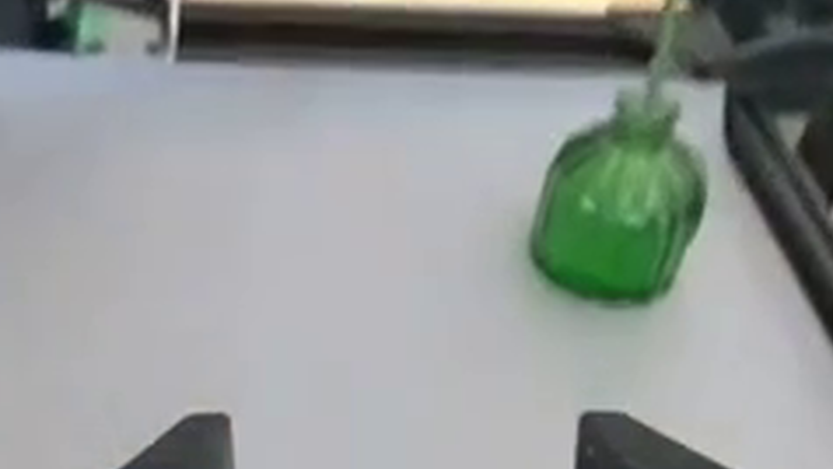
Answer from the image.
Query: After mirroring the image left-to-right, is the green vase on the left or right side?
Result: Left
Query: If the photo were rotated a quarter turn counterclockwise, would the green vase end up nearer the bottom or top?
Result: Top
